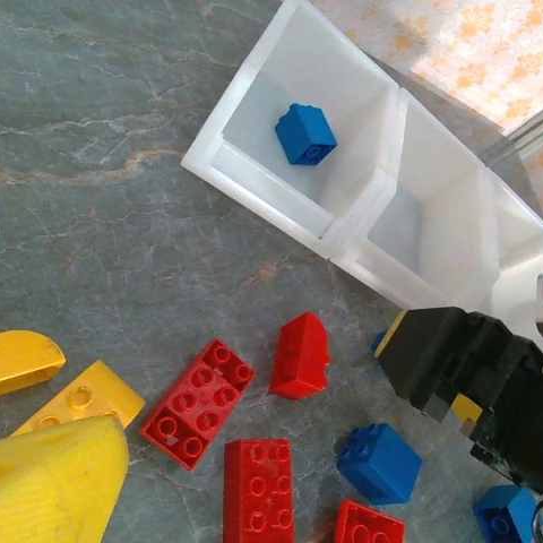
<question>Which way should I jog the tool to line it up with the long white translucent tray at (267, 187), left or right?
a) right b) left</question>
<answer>b</answer>
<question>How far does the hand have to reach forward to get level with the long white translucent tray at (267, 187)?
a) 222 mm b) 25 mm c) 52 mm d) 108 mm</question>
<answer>a</answer>
